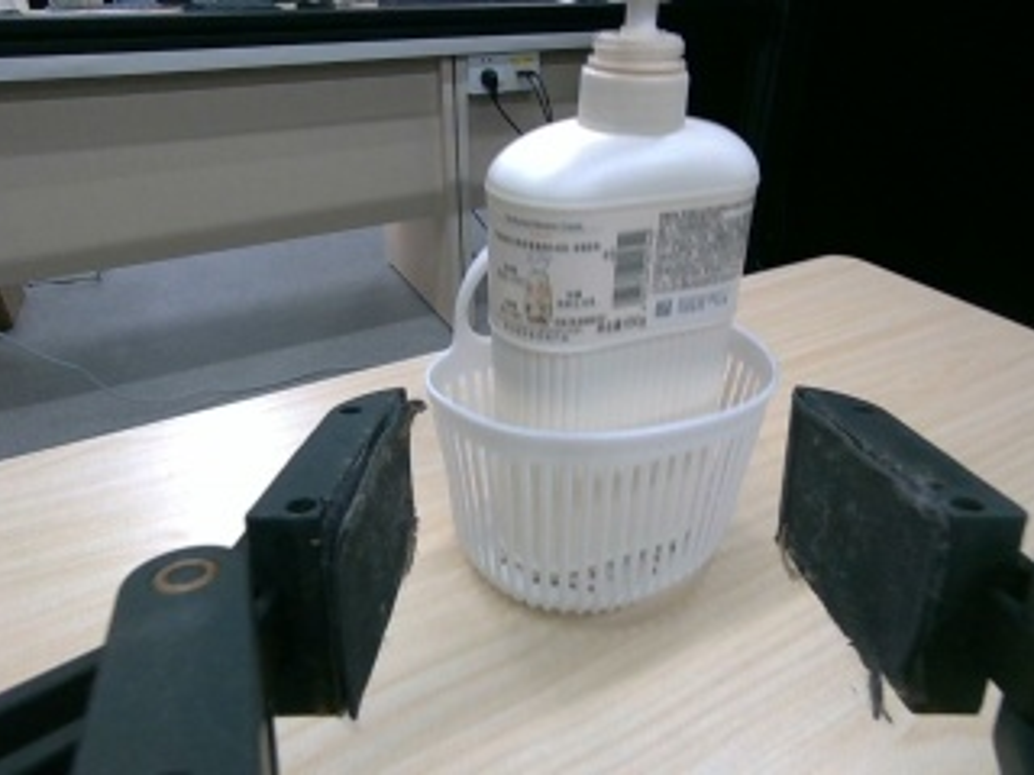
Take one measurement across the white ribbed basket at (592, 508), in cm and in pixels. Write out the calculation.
Actual size ≈ 12.8 cm
Edge pixels: (434, 413), (736, 494)
Apparent size = sqrt((736 - 434)^2 + (494 - 413)^2) = 313 px
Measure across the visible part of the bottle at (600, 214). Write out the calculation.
Actual size ≈ 9.2 cm
Edge pixels: (489, 214), (751, 214)
Apparent size = 751 - 489 = 262 px
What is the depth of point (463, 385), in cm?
29.9
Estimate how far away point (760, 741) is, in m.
0.252
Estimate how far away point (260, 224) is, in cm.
150.5
